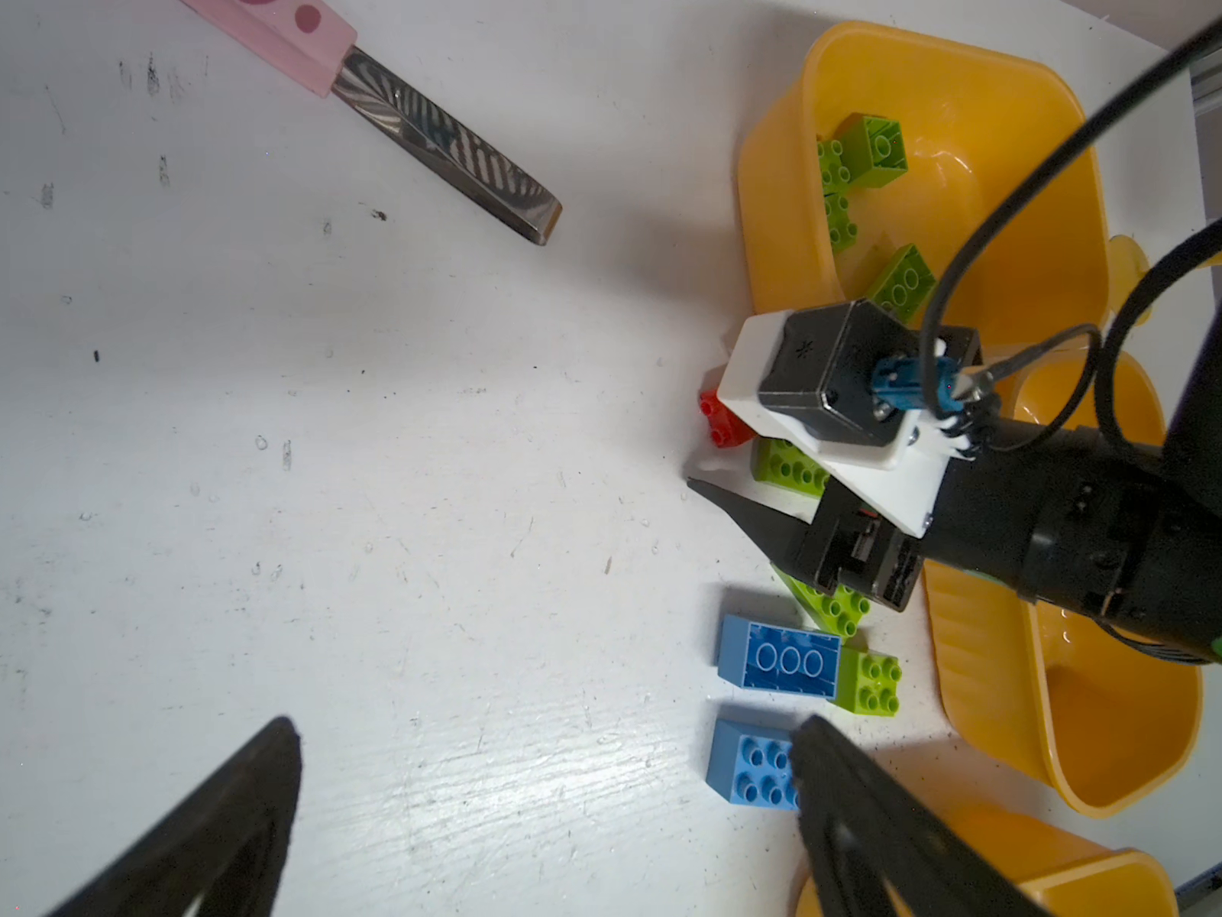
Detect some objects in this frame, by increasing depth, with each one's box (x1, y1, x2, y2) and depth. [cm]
1. blue toy brick: [706, 720, 798, 811], 25.9 cm
2. blue toy brick: [718, 615, 842, 699], 26.7 cm
3. yellow plastic bin: [795, 808, 1178, 917], 27.1 cm
4. yellow plastic bin: [925, 352, 1203, 818], 27.4 cm
5. green toy brick: [832, 645, 902, 717], 29.4 cm
6. green toy brick: [824, 193, 858, 253], 31.6 cm
7. green toy brick: [816, 140, 852, 196], 31.8 cm
8. green toy brick: [832, 115, 908, 188], 32.1 cm
9. yellow plastic bin: [738, 22, 1107, 349], 34.4 cm

